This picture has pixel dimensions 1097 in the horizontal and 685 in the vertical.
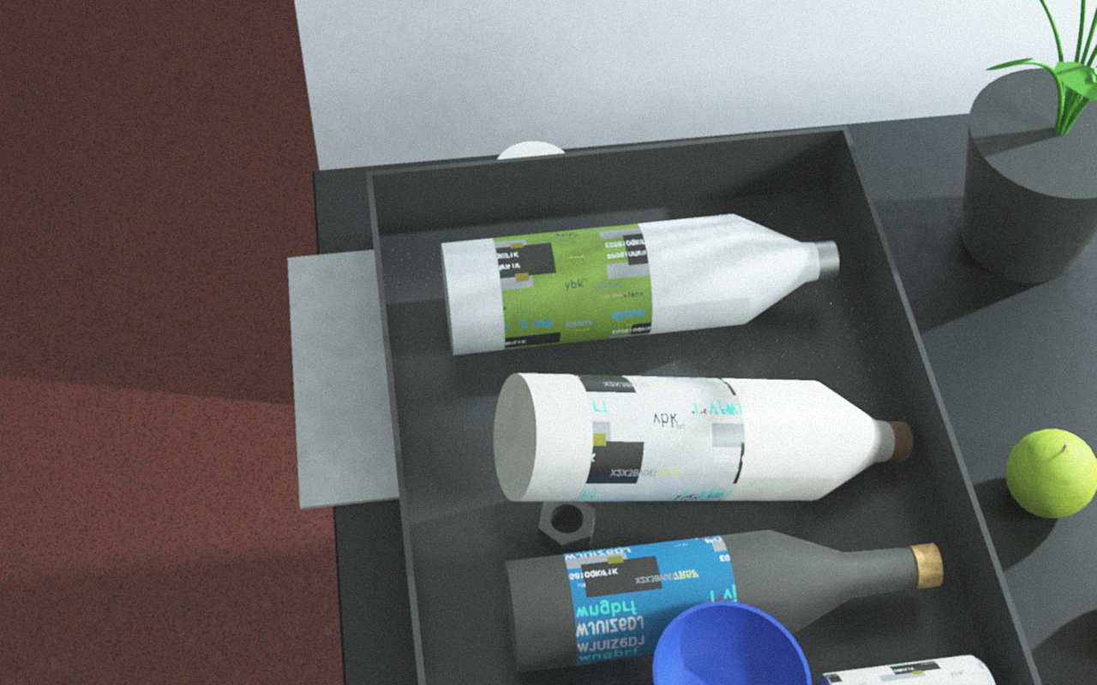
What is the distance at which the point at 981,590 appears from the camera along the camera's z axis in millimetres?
1137

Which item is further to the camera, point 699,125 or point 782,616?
point 699,125

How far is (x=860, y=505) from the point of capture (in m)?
1.219

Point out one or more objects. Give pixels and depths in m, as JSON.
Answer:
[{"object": "nut", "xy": [563, 539], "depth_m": 1.175}]

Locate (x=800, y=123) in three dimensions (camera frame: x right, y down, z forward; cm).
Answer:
(28.8, -25.0, 186.2)

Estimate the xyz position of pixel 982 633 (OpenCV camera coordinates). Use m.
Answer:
(0.305, 0.204, 1.145)

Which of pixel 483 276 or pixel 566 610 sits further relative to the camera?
pixel 483 276

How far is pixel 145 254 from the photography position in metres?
2.362

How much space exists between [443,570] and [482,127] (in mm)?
737

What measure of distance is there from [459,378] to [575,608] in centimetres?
26.5

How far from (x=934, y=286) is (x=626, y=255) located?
28.0 cm

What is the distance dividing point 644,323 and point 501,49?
1.798 feet

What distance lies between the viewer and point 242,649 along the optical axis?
198.9 centimetres

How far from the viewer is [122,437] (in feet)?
7.128

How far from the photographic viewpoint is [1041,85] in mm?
1312

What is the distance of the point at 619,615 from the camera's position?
3.567ft

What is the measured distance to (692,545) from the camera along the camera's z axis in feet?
3.664

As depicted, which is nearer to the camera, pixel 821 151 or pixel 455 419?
pixel 455 419
